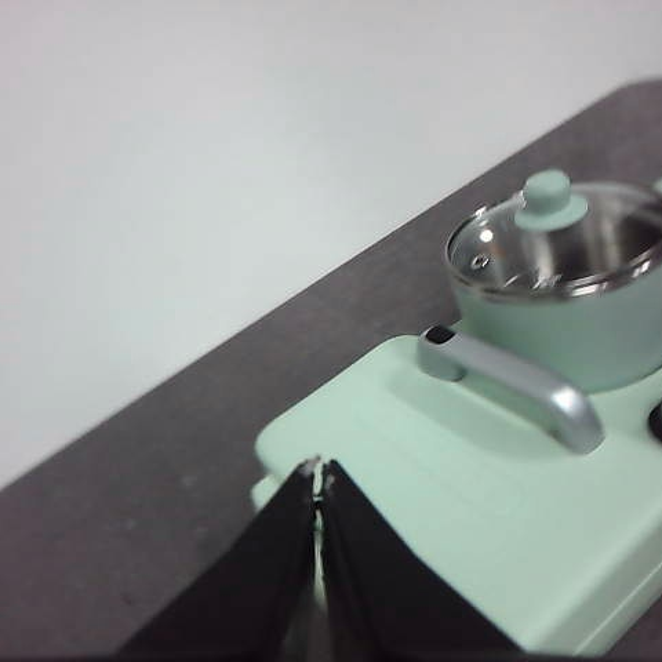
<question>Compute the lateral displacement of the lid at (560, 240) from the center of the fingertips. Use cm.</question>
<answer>Right: 16.8 cm</answer>
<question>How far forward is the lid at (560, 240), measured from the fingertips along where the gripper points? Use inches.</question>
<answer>12.9 in</answer>
